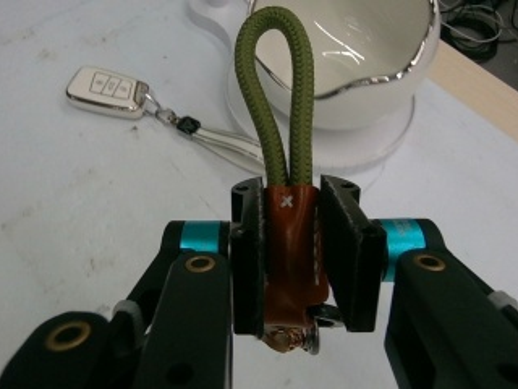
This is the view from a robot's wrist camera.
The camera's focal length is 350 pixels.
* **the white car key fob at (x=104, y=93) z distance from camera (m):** 0.289
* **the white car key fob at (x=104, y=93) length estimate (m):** 0.067
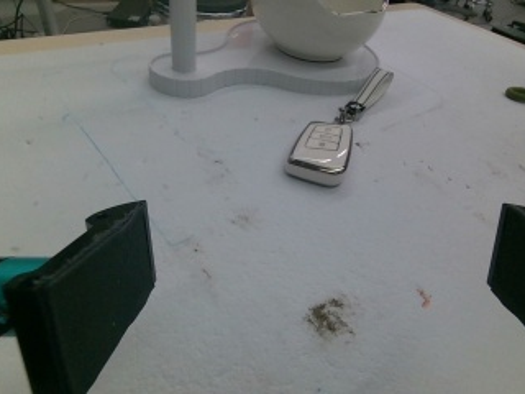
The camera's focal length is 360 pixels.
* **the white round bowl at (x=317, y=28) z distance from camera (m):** 0.313
